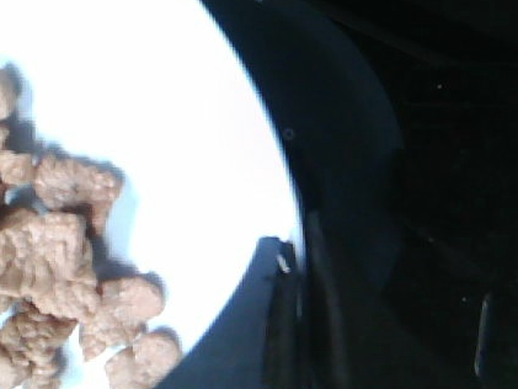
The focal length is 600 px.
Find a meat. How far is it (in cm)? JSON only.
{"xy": [69, 185], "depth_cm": 14.7}
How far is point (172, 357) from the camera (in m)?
0.140
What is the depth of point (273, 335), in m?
0.079
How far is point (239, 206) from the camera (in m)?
0.128
